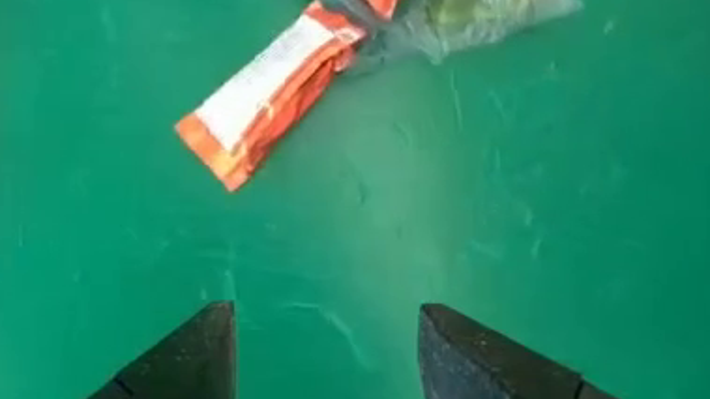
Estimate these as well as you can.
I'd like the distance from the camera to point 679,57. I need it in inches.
11.9 in.
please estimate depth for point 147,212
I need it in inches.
10.4 in.
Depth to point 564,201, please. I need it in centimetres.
28.8 cm.
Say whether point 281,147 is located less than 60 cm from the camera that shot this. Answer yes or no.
Yes.
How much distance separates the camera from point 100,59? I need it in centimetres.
26.8 cm.
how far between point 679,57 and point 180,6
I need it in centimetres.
23.1 cm.
